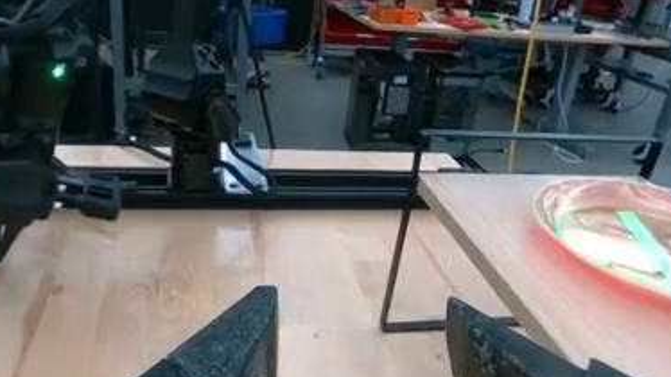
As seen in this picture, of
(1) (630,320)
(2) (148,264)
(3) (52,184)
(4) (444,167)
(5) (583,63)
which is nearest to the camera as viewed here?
(1) (630,320)

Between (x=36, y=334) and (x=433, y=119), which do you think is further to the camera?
(x=433, y=119)

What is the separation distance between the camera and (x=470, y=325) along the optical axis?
0.091m

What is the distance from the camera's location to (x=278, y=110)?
11.054ft

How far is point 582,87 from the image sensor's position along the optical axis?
399.3cm

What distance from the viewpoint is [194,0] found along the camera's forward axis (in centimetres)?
58.0

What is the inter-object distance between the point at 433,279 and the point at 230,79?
12.99 inches

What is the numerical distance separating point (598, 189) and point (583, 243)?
7.3cm

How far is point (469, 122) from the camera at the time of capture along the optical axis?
3.058m

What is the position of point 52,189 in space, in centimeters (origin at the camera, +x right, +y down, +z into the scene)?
(-22.5, 0.1, 44.4)

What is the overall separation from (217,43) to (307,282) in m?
0.273

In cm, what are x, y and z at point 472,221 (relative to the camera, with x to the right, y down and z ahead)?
(8.6, 2.1, 37.1)

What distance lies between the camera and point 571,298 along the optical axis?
300mm

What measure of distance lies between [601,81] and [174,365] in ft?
14.455

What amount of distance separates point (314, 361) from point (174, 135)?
31.4 centimetres

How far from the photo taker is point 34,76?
1.352 ft

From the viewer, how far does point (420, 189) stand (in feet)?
1.393

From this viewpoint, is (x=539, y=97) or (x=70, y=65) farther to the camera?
(x=539, y=97)

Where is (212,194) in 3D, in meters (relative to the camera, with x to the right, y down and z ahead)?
(-0.139, 0.007, 0.639)

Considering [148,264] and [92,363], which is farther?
[148,264]

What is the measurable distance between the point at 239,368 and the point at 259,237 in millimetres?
529

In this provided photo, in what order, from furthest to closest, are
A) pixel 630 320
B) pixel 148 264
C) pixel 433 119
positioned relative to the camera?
pixel 433 119 → pixel 148 264 → pixel 630 320

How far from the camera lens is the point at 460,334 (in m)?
0.096
